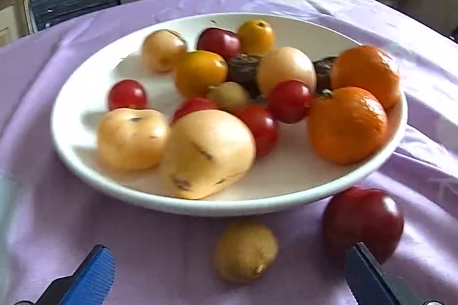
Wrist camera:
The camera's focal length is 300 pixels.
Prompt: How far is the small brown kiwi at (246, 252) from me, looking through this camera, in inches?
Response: About 4.9in.

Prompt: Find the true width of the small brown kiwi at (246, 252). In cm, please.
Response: About 3.2cm, judging by the image.

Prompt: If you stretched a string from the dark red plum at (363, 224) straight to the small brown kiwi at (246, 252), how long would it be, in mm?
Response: ~52mm

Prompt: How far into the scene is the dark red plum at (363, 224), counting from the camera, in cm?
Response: The camera is 11.8cm from the dark red plum at (363, 224).

